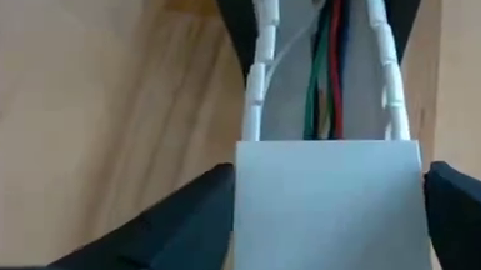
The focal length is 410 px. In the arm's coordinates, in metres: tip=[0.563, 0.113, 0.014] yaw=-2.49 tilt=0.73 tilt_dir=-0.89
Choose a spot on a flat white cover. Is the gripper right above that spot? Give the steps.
Flat white cover: at (329, 229)
Going straight down, the gripper lands at: (340, 185)
Gap right in the image ≈ -0.004 m
Gap up in the image ≈ -0.012 m
Image right, in the arm's axes = (cos(yaw), sin(yaw)) = (cos(-2.49), sin(-2.49)) = (-0.795, -0.606)
Image up, in the arm's axes = (-sin(yaw), cos(yaw)) = (0.606, -0.795)
Move = gap right * image right + gap up * image up = -0.004 * (-0.795, -0.606) + (-0.012) * (0.606, -0.795) = (-0.004, 0.012) m
Goal = tip + move = (0.563, 0.113) + (-0.004, 0.012) = (0.559, 0.125) m
Length of the move = sqrt((-0.004)^2 + 0.012^2) = 0.013 m
Lined up (within 0.02 m)? 0.013 < 0.02, so yes
